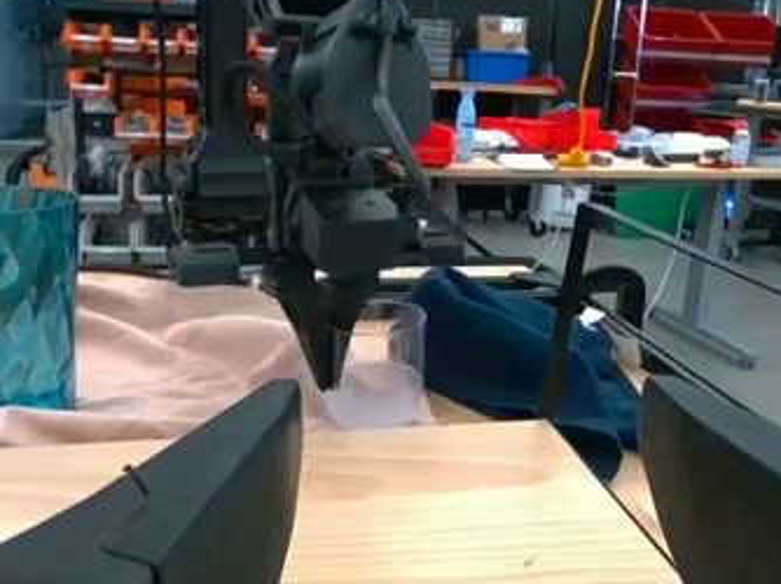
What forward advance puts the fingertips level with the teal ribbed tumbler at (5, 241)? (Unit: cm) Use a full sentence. The forward offset of the teal ribbed tumbler at (5, 241) from the gripper's fingertips along the gripper's pointing direction is 33 cm.
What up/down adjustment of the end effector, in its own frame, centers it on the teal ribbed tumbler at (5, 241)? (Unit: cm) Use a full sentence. The up/down move of the end effector in its own frame that lines it up with the teal ribbed tumbler at (5, 241) is 8 cm down.
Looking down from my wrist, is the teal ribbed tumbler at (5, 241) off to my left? yes
